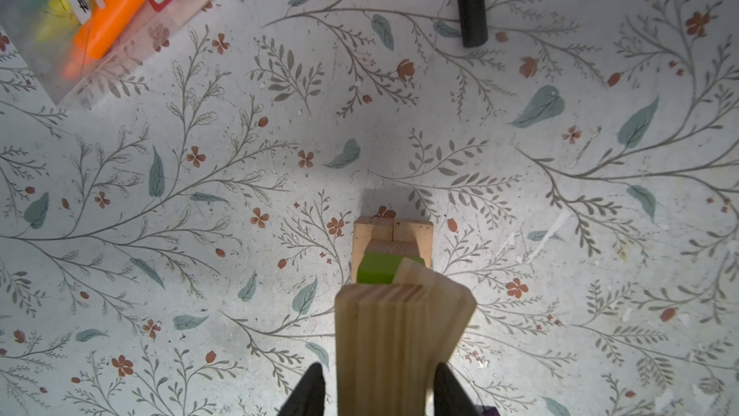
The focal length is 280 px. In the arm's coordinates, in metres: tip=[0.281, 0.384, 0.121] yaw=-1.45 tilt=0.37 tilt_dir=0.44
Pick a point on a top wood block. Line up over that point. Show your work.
Top wood block: at (381, 330)
Spot straight below the gripper: (376, 379)
Error right in the image ~ 0.003 m
Error up in the image ~ 0.023 m
Image right, in the arm's axes = (cos(yaw), sin(yaw)) = (cos(-1.45), sin(-1.45)) = (0.121, -0.993)
Image up, in the arm's axes = (-sin(yaw), cos(yaw)) = (0.993, 0.121)
Move = error right * image right + error up * image up = 0.003 * (0.121, -0.993) + 0.023 * (0.993, 0.121) = (0.023, 0.000) m
New position = tip + move = (0.281, 0.384) + (0.023, 0.000) = (0.304, 0.384) m
Length of the move = sqrt(0.023**2 + 0.000**2) = 0.023 m
Lined up before the move (within 0.02 m)? 0.023 >= 0.02, so no
